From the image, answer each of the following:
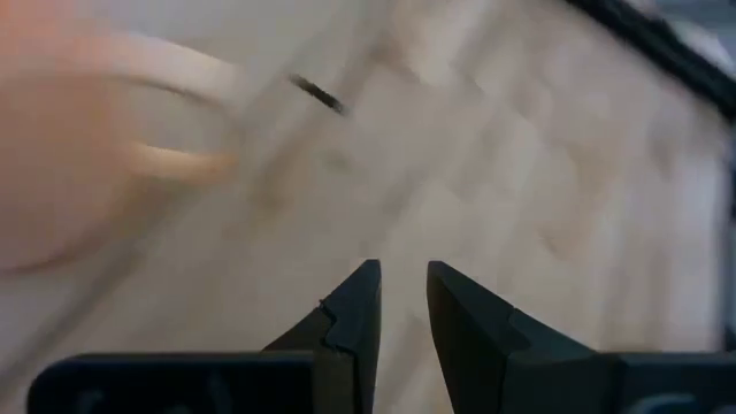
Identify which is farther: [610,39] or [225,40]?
[610,39]

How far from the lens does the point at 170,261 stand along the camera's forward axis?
286 mm

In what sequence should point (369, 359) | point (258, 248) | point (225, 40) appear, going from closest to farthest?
point (369, 359)
point (258, 248)
point (225, 40)

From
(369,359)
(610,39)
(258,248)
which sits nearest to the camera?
(369,359)

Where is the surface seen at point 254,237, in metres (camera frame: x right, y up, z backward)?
(-0.098, -0.022, -0.314)

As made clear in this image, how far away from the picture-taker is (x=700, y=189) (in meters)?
0.52

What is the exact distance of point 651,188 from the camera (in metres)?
0.48

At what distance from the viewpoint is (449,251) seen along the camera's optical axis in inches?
14.53

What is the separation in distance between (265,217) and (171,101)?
5.55 inches

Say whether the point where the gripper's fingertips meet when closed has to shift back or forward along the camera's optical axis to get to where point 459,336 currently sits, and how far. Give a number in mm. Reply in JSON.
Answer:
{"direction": "back", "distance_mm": 34}

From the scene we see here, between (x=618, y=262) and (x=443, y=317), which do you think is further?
(x=618, y=262)

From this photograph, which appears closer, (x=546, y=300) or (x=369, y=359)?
(x=369, y=359)

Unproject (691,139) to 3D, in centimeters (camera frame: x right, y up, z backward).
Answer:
(47.5, 10.5, -54.5)

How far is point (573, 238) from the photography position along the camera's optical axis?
0.41 metres

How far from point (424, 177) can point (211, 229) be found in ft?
0.71

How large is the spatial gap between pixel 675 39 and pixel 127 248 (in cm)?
78.5

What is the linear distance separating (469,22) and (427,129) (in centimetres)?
19.9

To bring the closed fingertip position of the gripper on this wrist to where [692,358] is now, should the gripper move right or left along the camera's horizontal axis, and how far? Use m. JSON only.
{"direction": "right", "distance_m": 0.021}

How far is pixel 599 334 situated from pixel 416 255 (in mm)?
214

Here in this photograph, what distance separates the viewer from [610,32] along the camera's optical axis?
0.58 metres

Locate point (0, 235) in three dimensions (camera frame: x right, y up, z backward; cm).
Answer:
(-25.9, -1.7, -25.8)

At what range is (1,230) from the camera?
0.26m

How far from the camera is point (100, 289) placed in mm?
264

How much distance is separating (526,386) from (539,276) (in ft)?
1.24

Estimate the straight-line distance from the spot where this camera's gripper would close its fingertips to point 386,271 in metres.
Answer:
0.23

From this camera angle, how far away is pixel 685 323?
1.401 feet

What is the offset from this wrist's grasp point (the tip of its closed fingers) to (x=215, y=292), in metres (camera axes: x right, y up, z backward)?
(-0.130, -0.044, -0.178)
